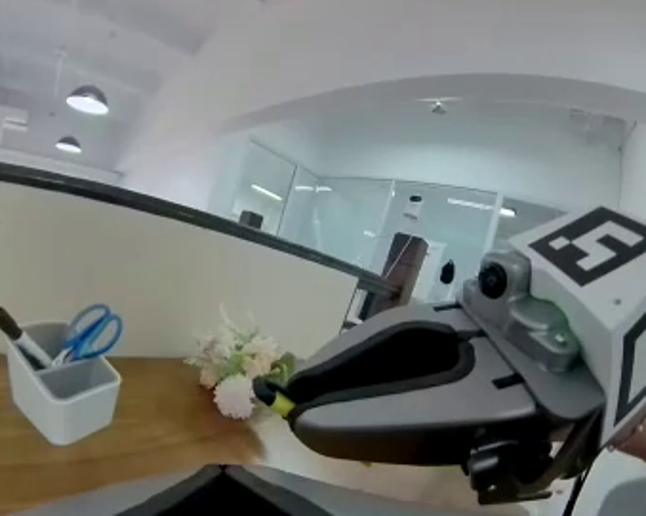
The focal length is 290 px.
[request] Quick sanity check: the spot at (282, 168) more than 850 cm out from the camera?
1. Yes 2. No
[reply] 2.
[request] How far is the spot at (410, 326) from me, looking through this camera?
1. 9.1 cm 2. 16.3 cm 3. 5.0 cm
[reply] 2.
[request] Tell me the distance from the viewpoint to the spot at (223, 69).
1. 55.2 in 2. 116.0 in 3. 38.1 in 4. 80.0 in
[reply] 2.
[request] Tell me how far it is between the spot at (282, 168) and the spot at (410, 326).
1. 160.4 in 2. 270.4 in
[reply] 1.
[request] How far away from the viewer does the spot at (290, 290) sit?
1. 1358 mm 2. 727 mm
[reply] 2.
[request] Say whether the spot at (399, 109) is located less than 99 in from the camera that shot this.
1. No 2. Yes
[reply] 1.
